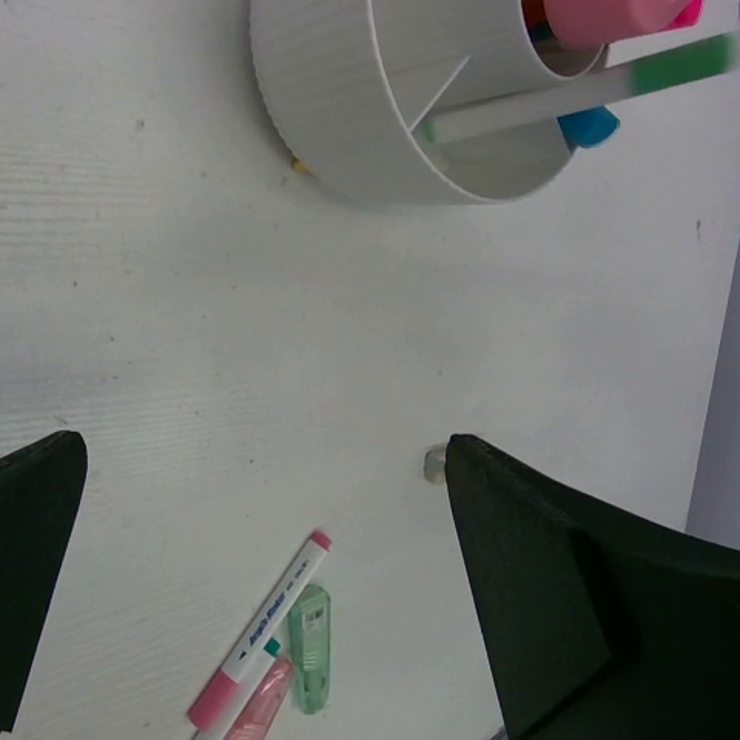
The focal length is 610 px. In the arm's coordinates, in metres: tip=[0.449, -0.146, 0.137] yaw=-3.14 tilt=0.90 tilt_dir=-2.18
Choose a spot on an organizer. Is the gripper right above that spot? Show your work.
Organizer: pixel (353, 73)
Where the gripper would land: (91, 368)
Error right in the image ≈ 0.071 m
Error up in the image ≈ 0.108 m
Image right, in the arm's axes = (cos(yaw), sin(yaw)) = (cos(-3.14), sin(-3.14)) = (-1.000, -0.002)
Image up, in the arm's axes = (-sin(yaw), cos(yaw)) = (0.002, -1.000)
Move = error right × image right + error up × image up = 0.071 × (-1.000, -0.002) + 0.108 × (0.002, -1.000) = (-0.071, -0.108) m
Target = tip + move = (0.449, -0.146) + (-0.071, -0.108) = (0.378, -0.254) m
Length of the move = √((-0.071)² + (-0.108)²) = 0.129 m
Lined up (within 0.02 m)? 0.129 ≥ 0.02, so no
